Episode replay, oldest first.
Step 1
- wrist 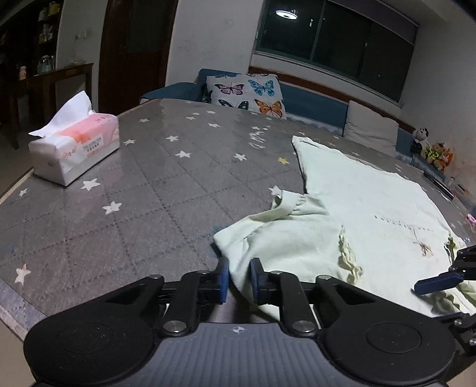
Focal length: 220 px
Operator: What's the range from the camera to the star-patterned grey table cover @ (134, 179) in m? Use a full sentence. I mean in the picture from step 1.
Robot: The camera is separated from the star-patterned grey table cover @ (134, 179) by 0.243 m.
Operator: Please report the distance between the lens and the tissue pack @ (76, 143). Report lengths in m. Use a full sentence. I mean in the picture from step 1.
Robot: The depth of the tissue pack @ (76, 143) is 0.200 m.
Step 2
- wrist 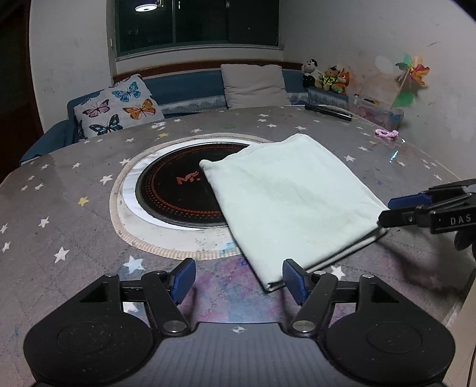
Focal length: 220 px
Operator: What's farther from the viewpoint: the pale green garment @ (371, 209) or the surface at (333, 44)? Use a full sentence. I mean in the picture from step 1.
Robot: Between the surface at (333, 44) and the pale green garment @ (371, 209), the one that lies farther from the camera is the surface at (333, 44).
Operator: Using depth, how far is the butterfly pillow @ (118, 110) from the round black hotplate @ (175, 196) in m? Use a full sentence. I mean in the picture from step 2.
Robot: In the real scene, the butterfly pillow @ (118, 110) and the round black hotplate @ (175, 196) are separated by 1.420 m, point to point.
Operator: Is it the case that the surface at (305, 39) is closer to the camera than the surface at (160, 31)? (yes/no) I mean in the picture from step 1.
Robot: No.
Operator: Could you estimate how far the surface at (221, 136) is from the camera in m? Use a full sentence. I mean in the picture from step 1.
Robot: The surface at (221, 136) lies at roughly 0.400 m from the camera.
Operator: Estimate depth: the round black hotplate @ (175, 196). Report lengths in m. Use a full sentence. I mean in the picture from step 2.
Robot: The distance from the camera to the round black hotplate @ (175, 196) comes out to 0.282 m.
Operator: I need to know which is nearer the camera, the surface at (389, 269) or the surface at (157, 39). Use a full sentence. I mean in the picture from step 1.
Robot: From the camera's viewpoint, the closer of the surface at (389, 269) and the surface at (157, 39) is the surface at (389, 269).
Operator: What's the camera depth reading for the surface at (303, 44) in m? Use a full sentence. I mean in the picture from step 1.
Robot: Looking through the camera, the surface at (303, 44) is about 2.015 m away.
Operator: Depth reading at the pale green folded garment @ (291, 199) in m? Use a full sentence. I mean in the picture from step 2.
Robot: The pale green folded garment @ (291, 199) has a depth from the camera of 0.246 m.
